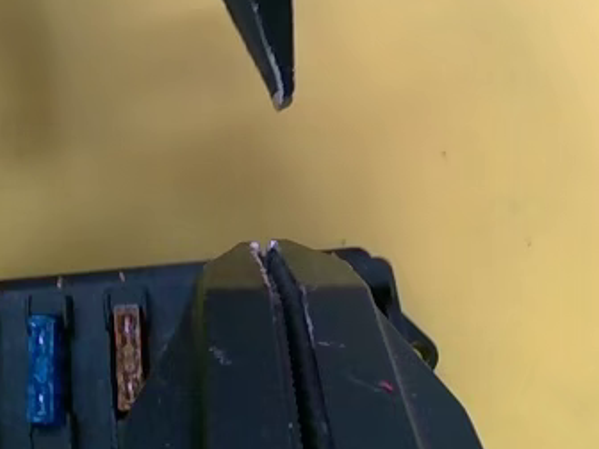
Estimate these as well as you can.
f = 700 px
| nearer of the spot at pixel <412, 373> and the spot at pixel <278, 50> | The spot at pixel <412, 373>. |
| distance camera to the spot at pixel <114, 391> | 5.1 inches. |
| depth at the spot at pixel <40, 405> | 4.8 inches. |
